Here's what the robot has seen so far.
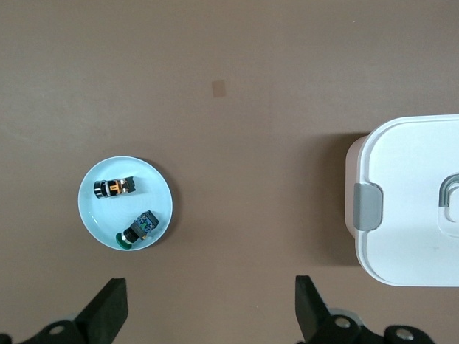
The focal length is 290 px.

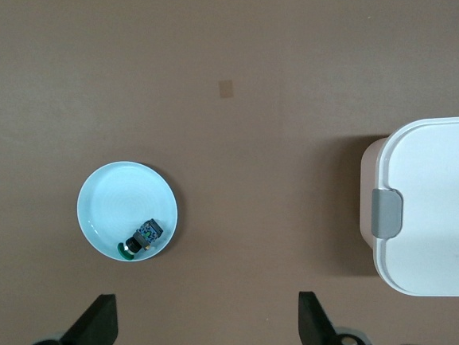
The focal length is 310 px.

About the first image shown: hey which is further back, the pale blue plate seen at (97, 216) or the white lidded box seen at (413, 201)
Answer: It would be the pale blue plate.
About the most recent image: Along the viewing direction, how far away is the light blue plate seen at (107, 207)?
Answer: Maybe 571 millimetres.
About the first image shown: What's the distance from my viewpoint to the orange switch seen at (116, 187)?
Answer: The camera is 525 millimetres from the orange switch seen at (116, 187).
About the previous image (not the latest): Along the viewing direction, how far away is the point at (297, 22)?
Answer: That's 507 millimetres.
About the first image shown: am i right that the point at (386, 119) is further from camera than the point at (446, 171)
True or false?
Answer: true
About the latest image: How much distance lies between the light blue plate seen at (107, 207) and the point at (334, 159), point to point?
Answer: approx 422 millimetres
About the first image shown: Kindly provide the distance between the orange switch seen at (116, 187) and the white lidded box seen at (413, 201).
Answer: About 479 millimetres apart.
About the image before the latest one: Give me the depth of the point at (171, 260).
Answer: Its depth is about 576 millimetres.
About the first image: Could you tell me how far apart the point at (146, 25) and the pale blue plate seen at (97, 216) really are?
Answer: About 376 millimetres, straight-line.
